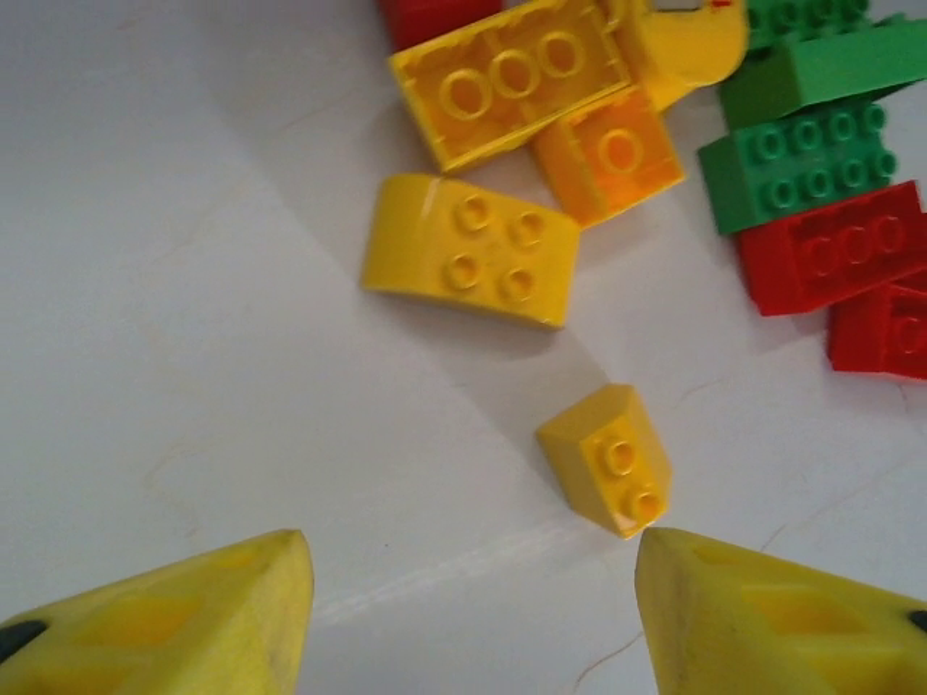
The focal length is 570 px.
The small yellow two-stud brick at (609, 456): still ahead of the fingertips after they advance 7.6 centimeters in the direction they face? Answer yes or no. no
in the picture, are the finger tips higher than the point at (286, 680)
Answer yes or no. yes
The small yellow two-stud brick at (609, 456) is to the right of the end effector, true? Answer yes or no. yes
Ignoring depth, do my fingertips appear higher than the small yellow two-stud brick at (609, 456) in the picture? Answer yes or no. no
